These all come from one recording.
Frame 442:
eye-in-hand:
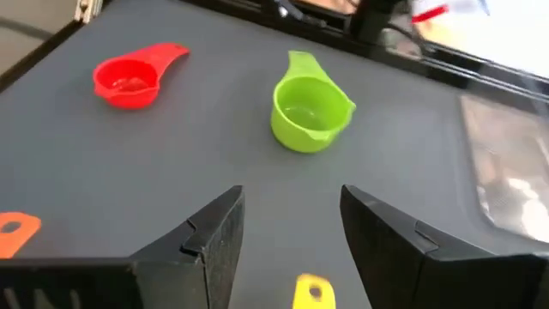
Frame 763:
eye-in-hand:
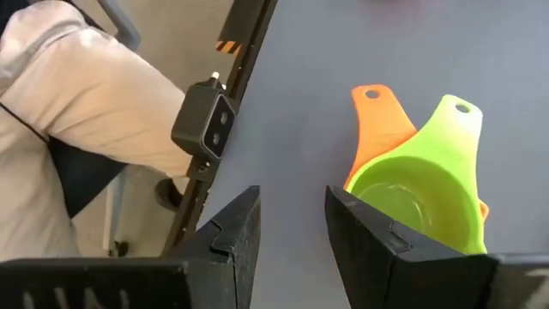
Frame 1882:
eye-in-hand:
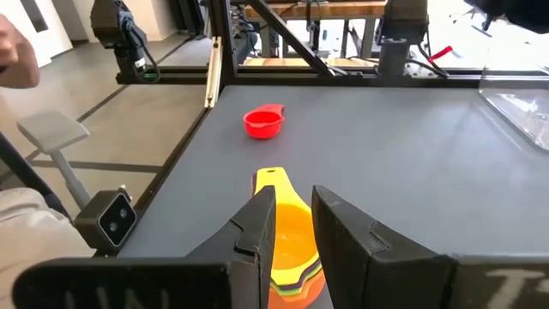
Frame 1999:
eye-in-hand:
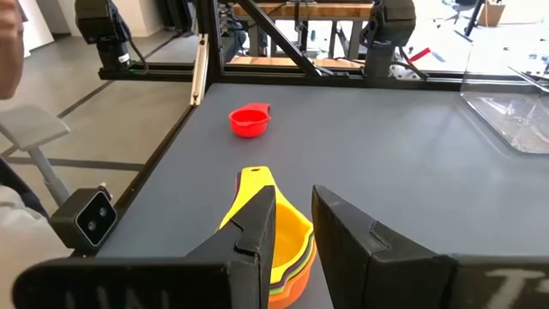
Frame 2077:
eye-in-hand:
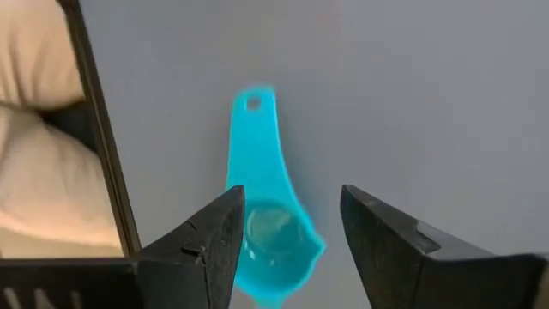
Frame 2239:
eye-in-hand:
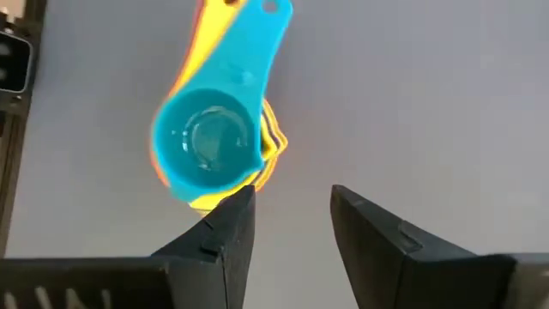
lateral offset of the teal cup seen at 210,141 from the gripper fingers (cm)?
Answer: Left 5.2cm
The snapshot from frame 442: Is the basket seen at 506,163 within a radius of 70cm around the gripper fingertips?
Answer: Yes
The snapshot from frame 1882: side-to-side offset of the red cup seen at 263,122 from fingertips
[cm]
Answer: Left 2.3cm
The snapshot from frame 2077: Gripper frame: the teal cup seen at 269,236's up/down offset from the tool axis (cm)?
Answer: Down 6.1cm
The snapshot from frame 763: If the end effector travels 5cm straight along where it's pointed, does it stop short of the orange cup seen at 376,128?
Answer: Yes
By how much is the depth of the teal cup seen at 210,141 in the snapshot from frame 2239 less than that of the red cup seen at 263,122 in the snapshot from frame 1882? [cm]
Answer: 27.7cm
